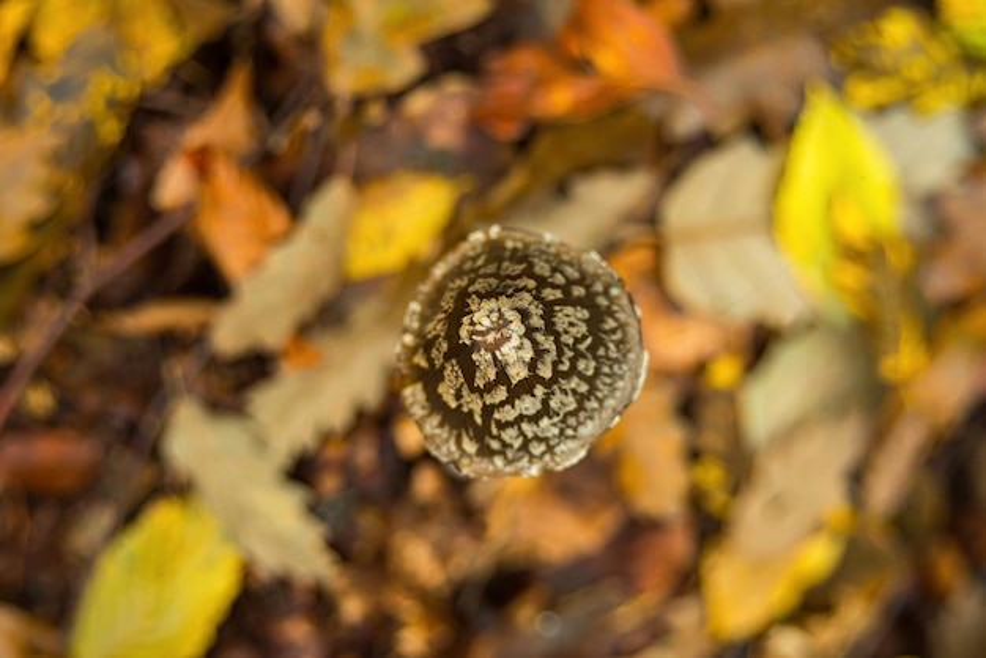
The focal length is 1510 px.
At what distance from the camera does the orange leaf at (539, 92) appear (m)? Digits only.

0.492

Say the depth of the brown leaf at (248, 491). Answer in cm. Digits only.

49.3

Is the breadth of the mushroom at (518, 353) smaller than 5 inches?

Yes

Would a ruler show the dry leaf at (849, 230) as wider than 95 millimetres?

No

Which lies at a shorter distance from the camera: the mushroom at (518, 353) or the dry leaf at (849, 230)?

mushroom

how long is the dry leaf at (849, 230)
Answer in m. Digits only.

0.102

